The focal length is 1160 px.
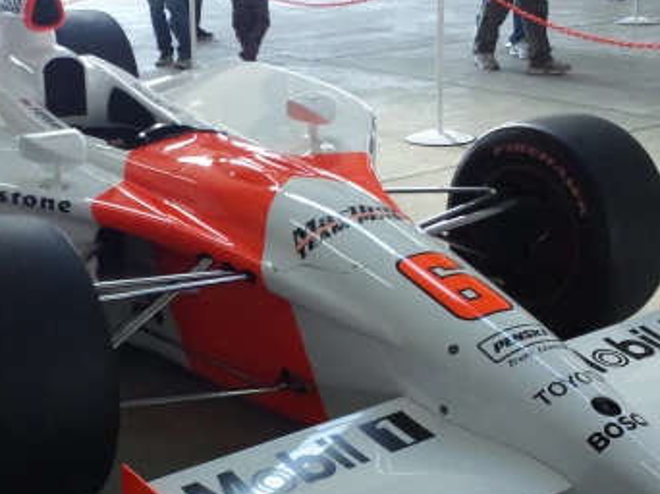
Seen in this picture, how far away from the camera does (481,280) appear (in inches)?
116

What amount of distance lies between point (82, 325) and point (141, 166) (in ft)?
3.40

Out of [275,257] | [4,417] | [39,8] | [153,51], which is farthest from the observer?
[153,51]

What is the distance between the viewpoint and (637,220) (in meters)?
3.64

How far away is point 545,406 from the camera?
100 inches

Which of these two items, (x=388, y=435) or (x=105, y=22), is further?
(x=105, y=22)

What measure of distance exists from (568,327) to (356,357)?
107cm

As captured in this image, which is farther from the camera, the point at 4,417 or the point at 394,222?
the point at 394,222

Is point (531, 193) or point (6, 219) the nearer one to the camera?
point (6, 219)

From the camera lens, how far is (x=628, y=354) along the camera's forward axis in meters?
3.01

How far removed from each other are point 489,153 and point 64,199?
1.42 meters

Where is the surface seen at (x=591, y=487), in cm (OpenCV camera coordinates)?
(55, 50, 246)

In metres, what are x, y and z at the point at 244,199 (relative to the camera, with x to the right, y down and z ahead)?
(-0.24, -0.13, 3.21)

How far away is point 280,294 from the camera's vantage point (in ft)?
9.88

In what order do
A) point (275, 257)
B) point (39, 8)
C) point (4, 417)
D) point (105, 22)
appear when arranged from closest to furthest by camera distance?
1. point (4, 417)
2. point (275, 257)
3. point (39, 8)
4. point (105, 22)

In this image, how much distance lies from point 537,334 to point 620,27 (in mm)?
9832

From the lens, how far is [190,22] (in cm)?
917

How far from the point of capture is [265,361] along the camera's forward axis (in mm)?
3212

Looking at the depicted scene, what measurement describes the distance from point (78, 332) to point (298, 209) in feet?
2.56

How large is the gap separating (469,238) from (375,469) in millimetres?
1731

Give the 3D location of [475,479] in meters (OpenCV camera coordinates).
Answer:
(0.31, 0.49, 2.46)

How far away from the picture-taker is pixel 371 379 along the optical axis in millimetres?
2878

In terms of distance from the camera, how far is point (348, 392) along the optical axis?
9.73ft
